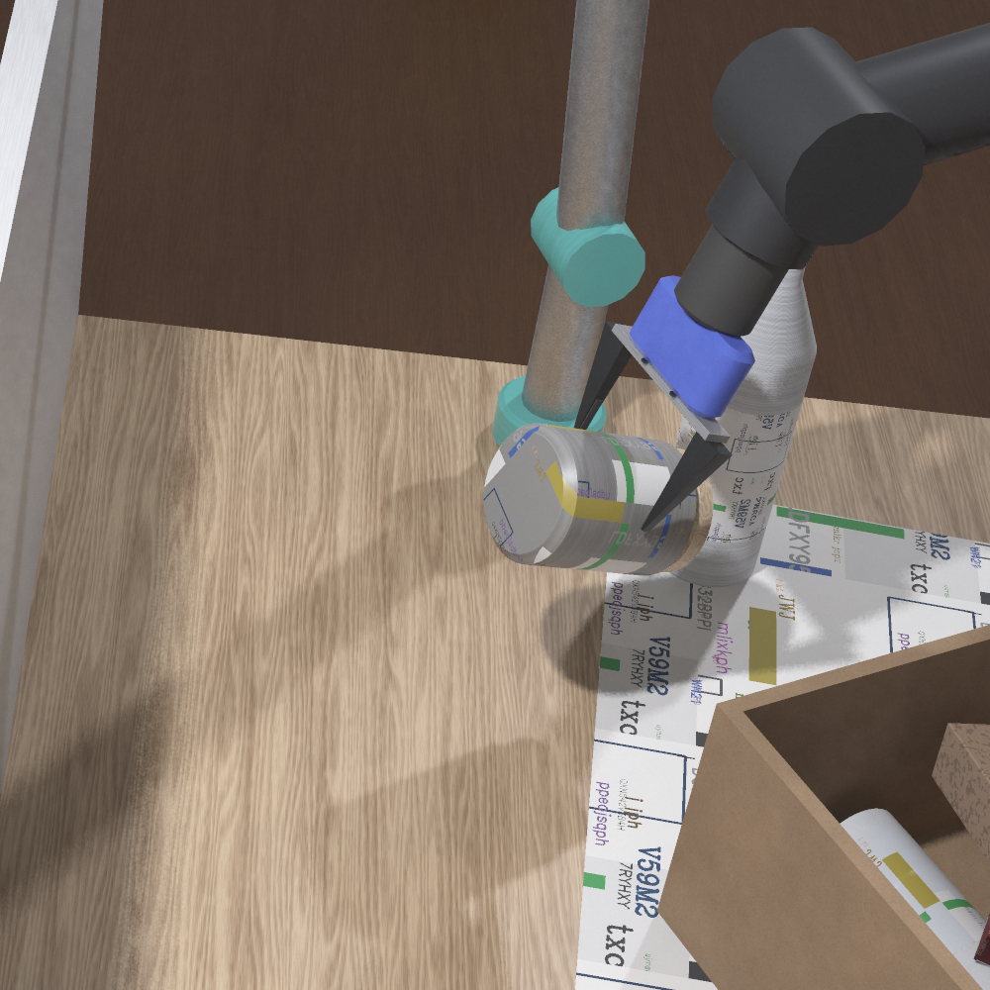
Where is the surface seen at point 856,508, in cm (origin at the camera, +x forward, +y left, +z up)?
(195.3, -26.7, -1.0)

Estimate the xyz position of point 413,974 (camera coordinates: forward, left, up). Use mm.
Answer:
(1524, 47, -276)

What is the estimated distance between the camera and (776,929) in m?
1.486

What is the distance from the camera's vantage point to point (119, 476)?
1842 mm

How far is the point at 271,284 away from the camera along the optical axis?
12.058 feet

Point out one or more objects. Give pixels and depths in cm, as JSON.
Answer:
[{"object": "jar", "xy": [590, 502], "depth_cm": 157.6}]

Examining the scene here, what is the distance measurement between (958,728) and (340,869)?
0.375m

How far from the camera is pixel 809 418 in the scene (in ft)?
6.679

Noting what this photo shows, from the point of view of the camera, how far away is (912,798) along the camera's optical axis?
164.7cm

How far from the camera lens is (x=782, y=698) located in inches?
59.28

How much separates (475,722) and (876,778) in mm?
262

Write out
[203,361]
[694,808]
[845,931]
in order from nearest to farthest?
[845,931] < [694,808] < [203,361]

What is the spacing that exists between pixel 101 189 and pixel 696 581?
2.130m

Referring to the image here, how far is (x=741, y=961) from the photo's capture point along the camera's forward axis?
1525 mm

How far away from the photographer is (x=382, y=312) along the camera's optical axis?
3.666 meters

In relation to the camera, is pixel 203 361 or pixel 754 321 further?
pixel 203 361

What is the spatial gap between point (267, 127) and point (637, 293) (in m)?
0.642

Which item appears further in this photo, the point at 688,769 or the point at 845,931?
the point at 688,769
